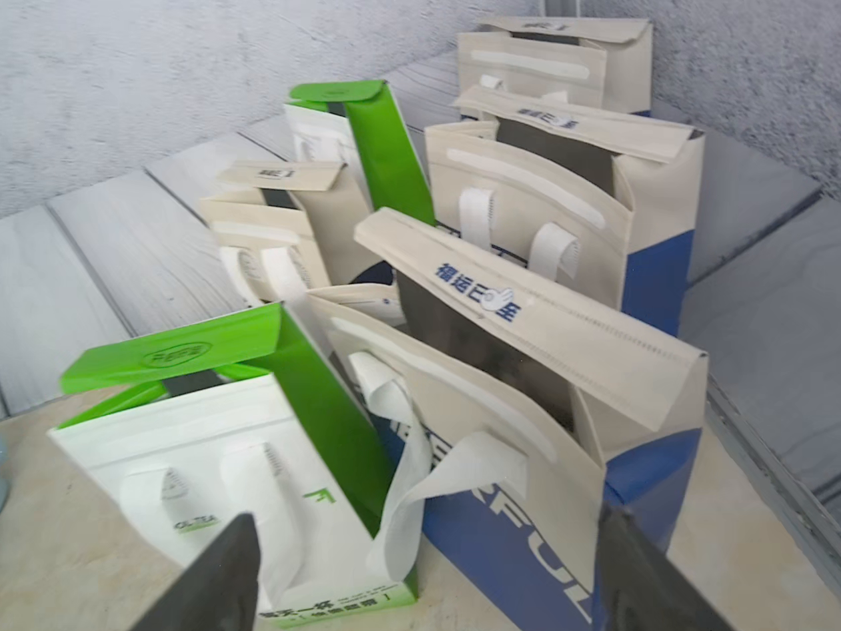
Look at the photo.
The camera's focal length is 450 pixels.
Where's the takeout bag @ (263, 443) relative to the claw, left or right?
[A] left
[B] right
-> [A]
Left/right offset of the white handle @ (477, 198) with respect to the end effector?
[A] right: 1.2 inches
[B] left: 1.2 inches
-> [A]
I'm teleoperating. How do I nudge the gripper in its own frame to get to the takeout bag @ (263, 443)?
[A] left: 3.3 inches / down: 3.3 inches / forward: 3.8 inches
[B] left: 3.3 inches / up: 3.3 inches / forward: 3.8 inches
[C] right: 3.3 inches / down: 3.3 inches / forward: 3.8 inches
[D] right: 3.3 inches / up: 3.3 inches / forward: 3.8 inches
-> [A]
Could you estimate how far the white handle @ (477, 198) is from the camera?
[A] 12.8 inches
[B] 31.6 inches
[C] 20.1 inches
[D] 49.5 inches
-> [A]
